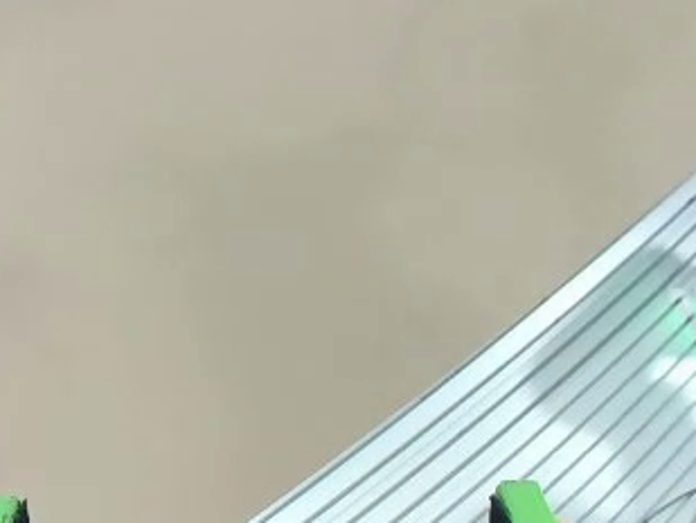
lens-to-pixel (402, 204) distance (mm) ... 827
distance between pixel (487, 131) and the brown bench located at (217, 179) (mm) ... 303
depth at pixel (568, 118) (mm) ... 919
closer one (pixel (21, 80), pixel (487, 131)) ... pixel (21, 80)
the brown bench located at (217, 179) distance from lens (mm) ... 780
